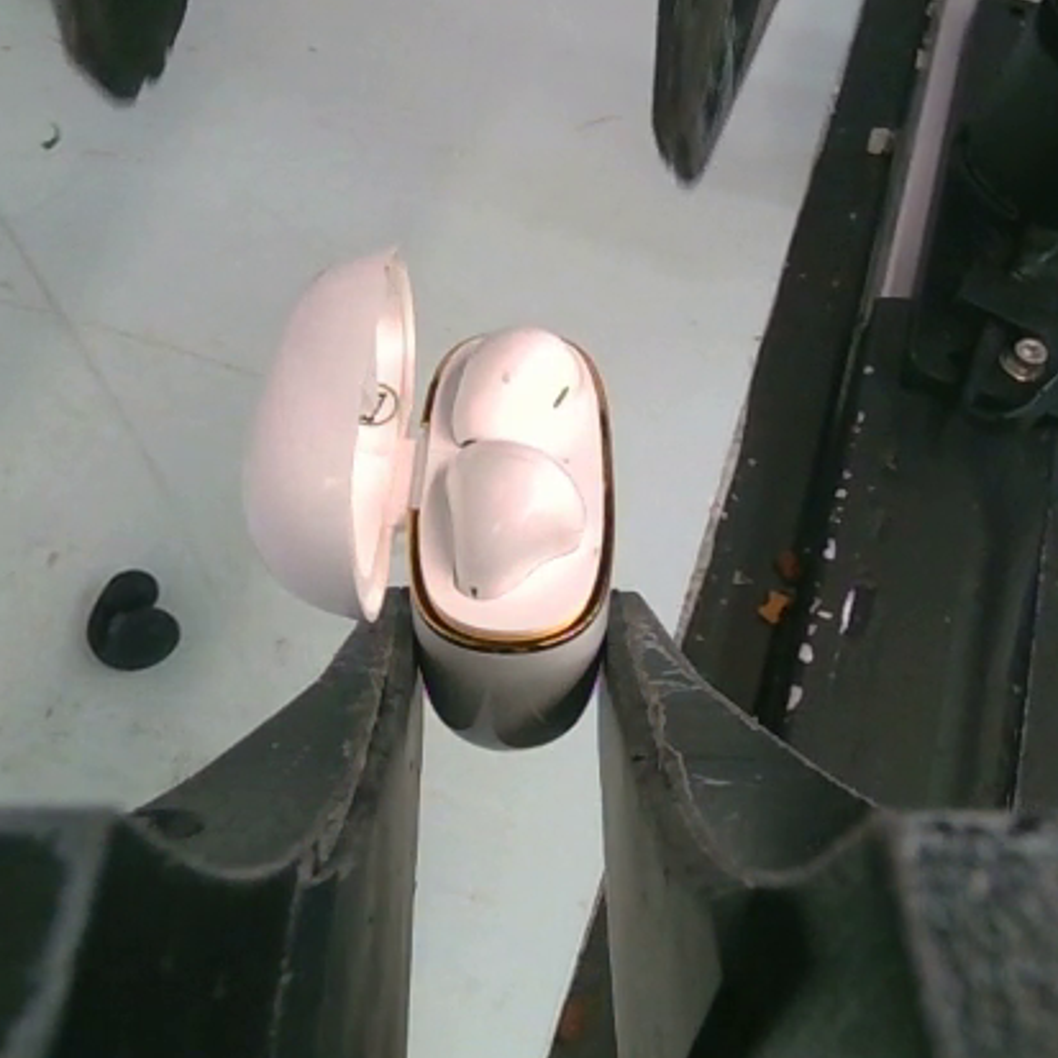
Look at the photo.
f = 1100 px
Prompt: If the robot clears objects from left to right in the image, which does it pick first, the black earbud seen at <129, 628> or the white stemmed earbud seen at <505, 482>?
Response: the black earbud

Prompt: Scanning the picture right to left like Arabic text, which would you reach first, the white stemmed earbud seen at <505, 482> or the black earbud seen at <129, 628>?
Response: the white stemmed earbud

